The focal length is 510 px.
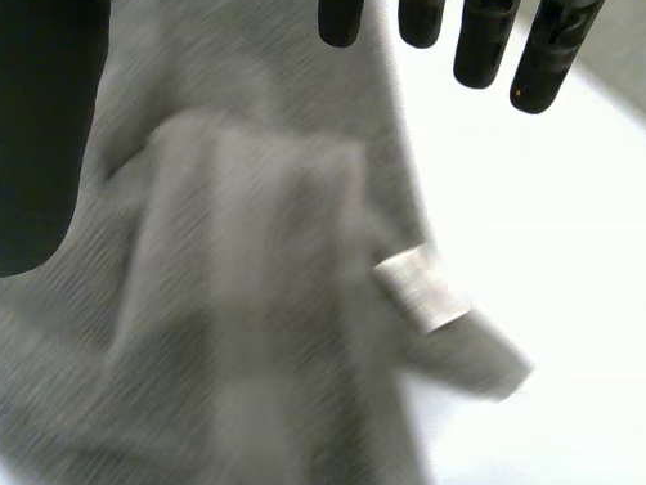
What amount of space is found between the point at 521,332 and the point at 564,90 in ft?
1.33

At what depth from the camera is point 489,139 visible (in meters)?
0.46

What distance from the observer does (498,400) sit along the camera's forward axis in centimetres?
28.1

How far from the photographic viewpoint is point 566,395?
0.983ft

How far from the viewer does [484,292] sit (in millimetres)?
329

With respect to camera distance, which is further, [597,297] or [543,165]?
[543,165]

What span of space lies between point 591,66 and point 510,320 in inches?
19.90

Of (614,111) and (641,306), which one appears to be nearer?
(641,306)

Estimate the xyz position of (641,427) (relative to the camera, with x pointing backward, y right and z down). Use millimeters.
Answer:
(-303, 189, 110)

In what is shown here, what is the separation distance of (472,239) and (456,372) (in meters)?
0.11

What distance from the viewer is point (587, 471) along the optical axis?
0.892ft

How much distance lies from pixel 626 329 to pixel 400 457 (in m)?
0.21

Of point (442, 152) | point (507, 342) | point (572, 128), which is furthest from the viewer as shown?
point (572, 128)

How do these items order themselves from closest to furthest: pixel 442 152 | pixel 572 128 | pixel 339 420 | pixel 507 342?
1. pixel 339 420
2. pixel 507 342
3. pixel 442 152
4. pixel 572 128

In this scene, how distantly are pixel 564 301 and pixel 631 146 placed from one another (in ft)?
1.06

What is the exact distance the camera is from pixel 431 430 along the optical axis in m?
0.26

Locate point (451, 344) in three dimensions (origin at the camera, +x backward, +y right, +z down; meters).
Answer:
(-0.294, 0.074, 0.058)

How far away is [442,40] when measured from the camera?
56.0 cm

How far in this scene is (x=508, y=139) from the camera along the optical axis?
1.541 ft

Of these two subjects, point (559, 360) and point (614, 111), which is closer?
point (559, 360)

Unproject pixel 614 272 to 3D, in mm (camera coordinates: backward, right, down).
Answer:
(-393, 226, 23)

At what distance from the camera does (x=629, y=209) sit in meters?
0.47
